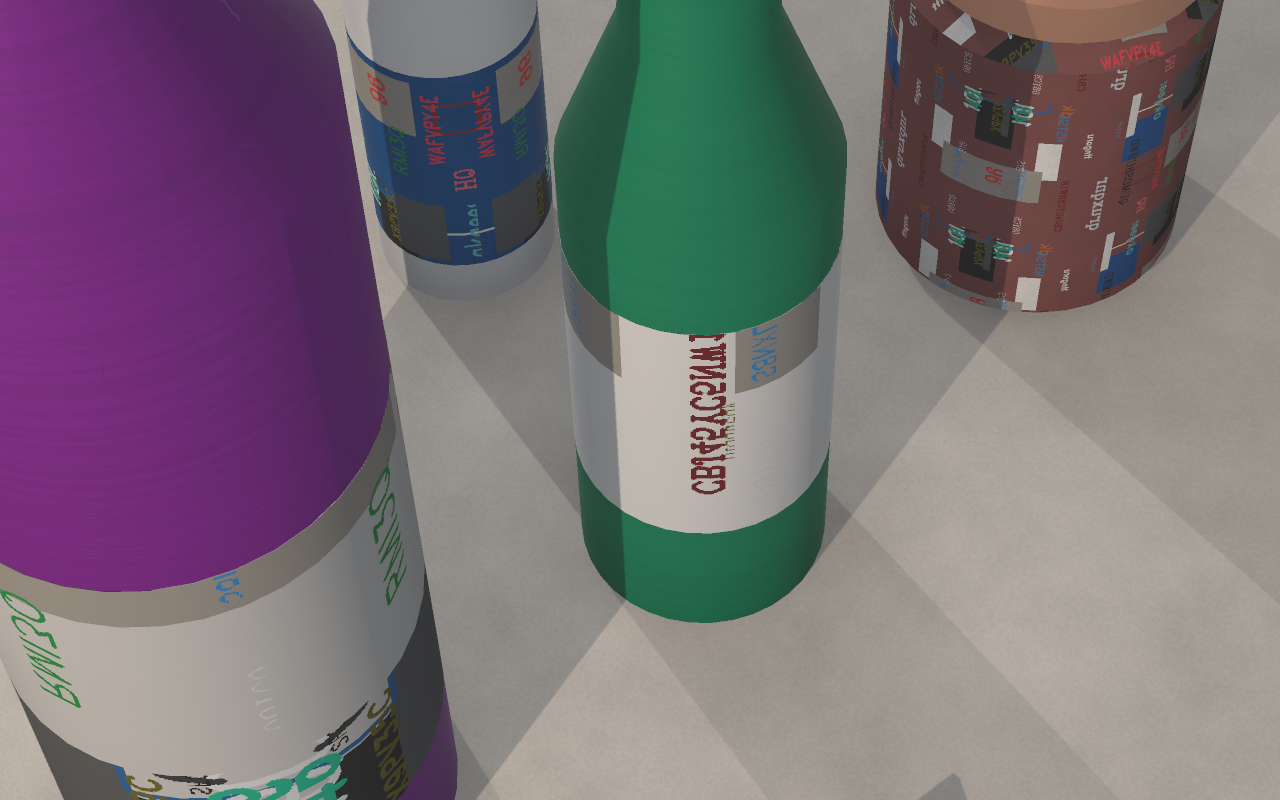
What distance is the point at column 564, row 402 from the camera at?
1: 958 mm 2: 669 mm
2: 669 mm
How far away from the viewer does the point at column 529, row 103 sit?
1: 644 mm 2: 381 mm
1: 644 mm
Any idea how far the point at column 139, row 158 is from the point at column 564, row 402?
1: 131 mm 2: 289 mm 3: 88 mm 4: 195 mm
2: 289 mm
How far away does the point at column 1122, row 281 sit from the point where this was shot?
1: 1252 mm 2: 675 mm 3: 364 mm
2: 675 mm
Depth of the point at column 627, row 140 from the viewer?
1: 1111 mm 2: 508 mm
2: 508 mm
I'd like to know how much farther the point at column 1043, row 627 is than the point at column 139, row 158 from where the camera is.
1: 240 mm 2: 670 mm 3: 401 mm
1: 240 mm
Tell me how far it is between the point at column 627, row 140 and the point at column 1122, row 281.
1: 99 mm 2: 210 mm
2: 210 mm
